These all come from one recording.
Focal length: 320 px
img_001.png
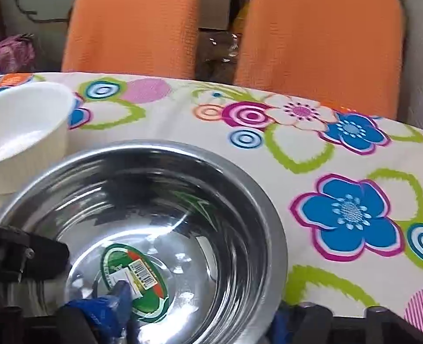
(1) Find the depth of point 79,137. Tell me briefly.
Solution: Around 10.4 in.
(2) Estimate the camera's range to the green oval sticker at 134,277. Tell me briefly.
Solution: Its depth is about 5.3 in.
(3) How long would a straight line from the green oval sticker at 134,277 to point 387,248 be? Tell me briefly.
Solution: That's roughly 6.3 in.
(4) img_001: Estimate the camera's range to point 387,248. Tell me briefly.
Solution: Depth: 7.4 in.
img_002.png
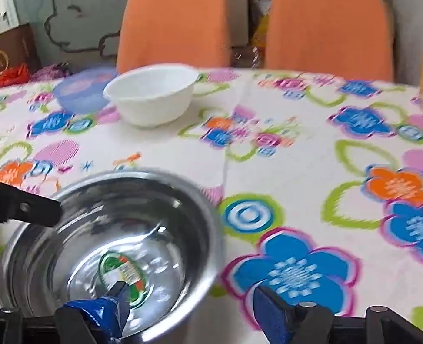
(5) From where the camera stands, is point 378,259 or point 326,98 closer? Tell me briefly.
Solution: Looks like point 378,259.
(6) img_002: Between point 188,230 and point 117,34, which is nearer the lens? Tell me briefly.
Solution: The nearer one is point 188,230.
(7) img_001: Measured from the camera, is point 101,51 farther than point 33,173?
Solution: yes
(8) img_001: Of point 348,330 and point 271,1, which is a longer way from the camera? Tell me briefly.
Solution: Point 271,1 is deeper.
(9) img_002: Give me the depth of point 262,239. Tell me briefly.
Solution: 9.2 in, roughly.
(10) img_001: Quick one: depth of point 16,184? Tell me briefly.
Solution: Estimated at 7.6 in.
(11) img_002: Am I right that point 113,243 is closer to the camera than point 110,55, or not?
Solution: yes
